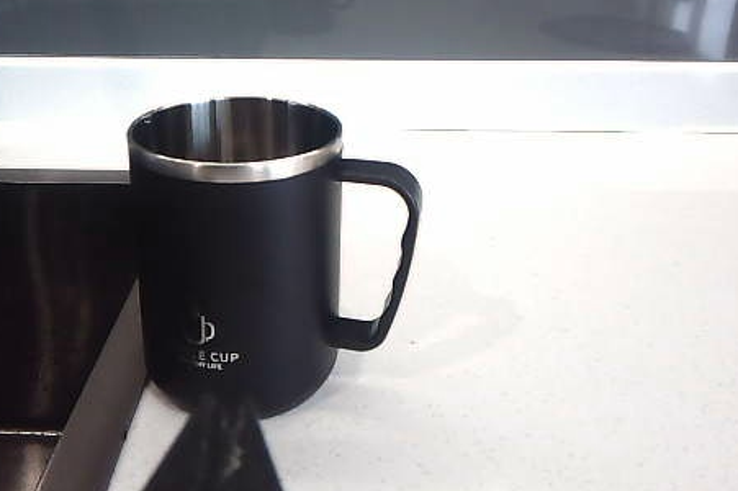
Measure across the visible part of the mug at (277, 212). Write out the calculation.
Actual size ≈ 12.2 cm
Opposite edges: (267, 98), (295, 406)
Size in the image = √((295 - 267)² + (406 - 98)²) = 309 px
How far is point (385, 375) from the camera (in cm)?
31.4
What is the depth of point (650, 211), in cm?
47.7
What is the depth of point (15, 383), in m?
0.546
